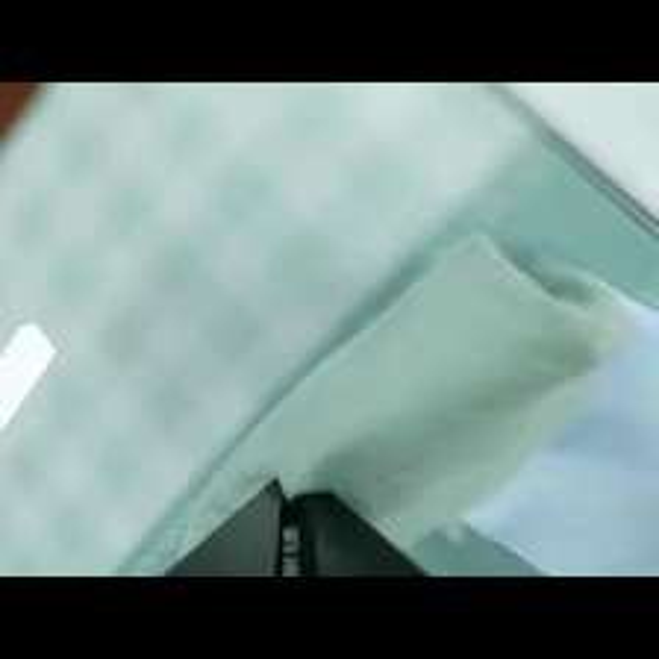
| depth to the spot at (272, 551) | 14.8 cm. |
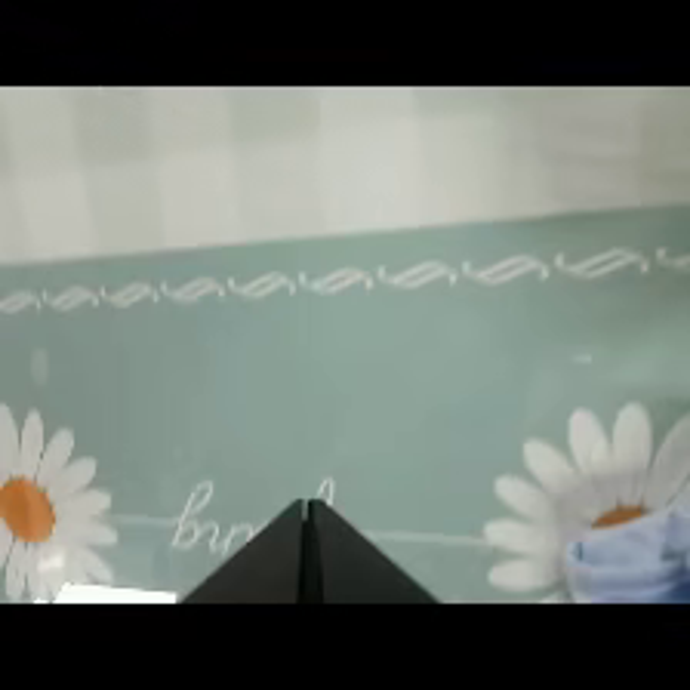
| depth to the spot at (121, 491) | 36.8 cm. |
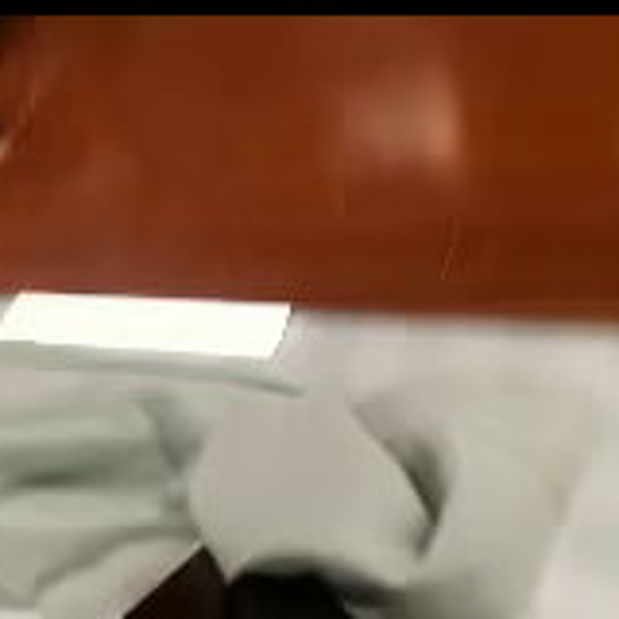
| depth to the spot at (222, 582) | 16.6 cm. |
